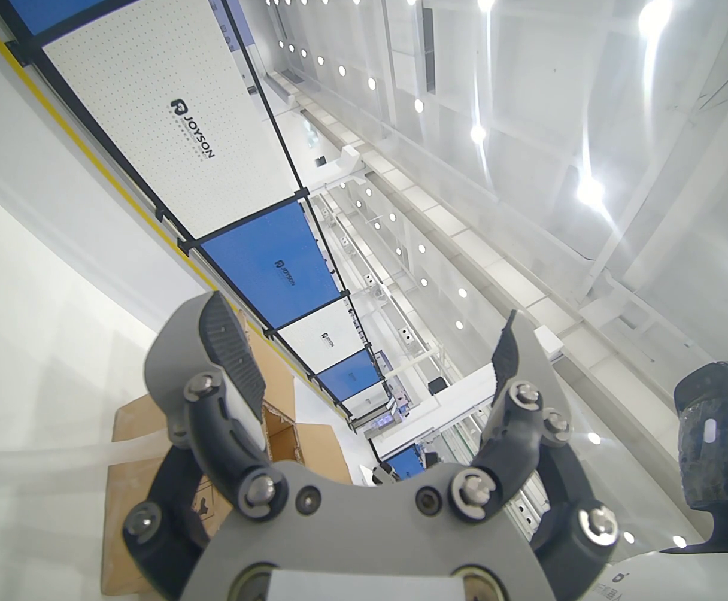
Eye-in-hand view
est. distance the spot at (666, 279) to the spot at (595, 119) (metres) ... 2.03
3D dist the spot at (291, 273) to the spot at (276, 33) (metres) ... 8.70
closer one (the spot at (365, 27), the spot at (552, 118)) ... spot at (552, 118)
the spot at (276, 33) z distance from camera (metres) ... 7.55
